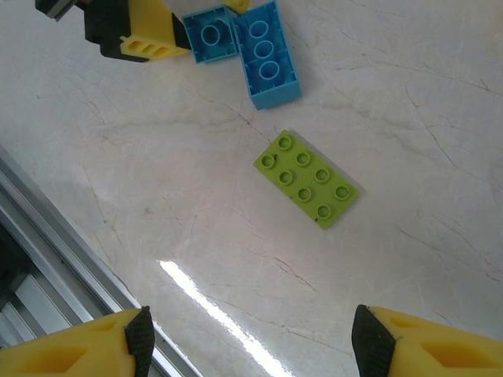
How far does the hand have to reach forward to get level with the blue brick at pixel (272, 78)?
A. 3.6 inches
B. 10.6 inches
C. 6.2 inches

C.

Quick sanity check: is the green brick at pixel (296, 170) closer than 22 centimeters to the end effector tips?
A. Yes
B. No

A.

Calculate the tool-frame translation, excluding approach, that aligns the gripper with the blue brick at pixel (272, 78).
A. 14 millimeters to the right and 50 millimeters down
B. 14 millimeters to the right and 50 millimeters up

B.

